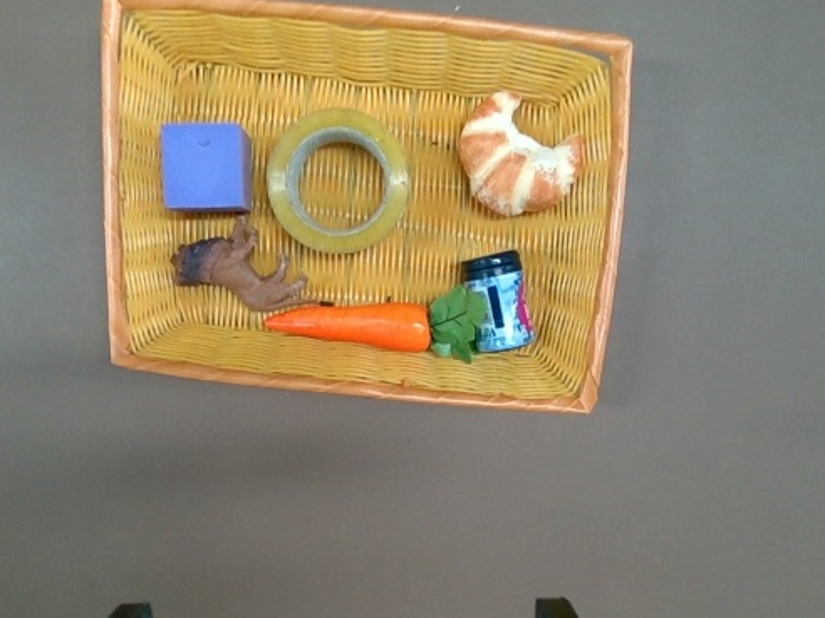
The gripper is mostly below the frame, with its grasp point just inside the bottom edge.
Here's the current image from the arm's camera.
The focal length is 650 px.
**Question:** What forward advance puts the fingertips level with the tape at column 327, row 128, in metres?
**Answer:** The tape at column 327, row 128: 0.366m.

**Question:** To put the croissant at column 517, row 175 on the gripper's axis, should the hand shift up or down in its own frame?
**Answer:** Move up.

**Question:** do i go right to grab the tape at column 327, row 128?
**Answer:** No

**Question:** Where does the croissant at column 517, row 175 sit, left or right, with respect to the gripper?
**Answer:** Right, as far as I can tell.

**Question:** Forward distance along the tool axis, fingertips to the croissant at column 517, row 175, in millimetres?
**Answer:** About 363mm, forward only.

